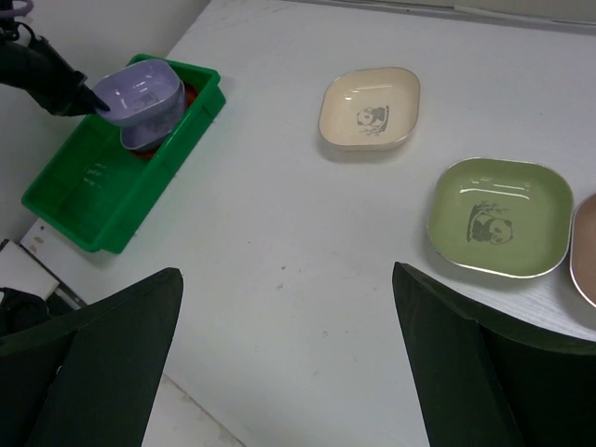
The gap from the gripper tips to the light green plate @ (500,216) is around 0.379 meters.
